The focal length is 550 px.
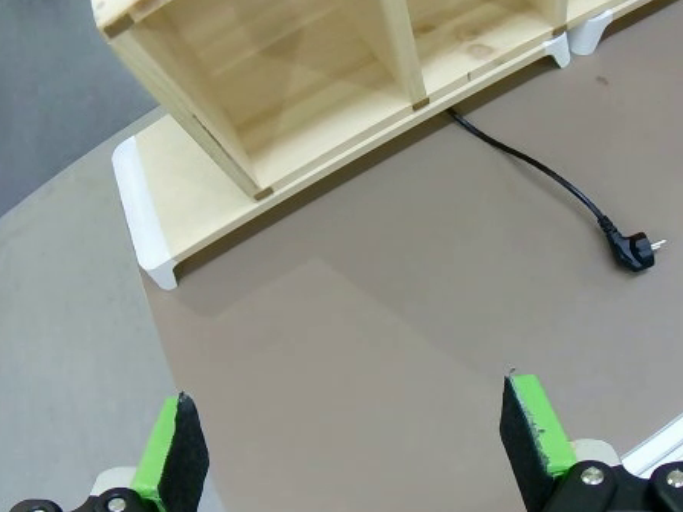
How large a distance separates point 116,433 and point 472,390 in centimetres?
133.5

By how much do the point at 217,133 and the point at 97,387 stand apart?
1.372m

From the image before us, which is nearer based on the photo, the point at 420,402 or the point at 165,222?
the point at 420,402

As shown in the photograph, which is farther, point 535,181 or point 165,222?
point 165,222

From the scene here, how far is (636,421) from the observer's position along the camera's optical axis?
458mm

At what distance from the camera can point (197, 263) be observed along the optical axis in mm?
644

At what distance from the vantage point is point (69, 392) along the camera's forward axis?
62.76 inches

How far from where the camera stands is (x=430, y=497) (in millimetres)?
489

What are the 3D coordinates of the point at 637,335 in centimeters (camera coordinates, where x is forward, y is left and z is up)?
(48.4, -28.8, -8.0)

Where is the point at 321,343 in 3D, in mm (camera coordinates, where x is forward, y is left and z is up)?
(571, 21, -91)

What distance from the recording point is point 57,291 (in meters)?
1.734

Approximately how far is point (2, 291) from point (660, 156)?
82.00 inches

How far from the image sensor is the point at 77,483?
1.484m

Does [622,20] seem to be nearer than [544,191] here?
No

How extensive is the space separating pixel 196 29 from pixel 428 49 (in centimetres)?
26.3

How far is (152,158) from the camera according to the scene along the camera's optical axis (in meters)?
0.646

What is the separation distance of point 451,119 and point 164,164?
0.344m

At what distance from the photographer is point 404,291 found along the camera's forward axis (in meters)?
0.566

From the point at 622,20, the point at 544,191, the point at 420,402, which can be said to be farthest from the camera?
the point at 622,20

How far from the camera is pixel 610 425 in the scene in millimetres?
465

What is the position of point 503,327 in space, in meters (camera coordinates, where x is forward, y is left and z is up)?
(0.525, -0.158, -0.072)

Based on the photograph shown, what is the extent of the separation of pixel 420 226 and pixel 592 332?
210 mm

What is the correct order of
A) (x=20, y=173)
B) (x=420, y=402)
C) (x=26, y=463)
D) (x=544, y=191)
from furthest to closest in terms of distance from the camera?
(x=20, y=173) → (x=26, y=463) → (x=544, y=191) → (x=420, y=402)
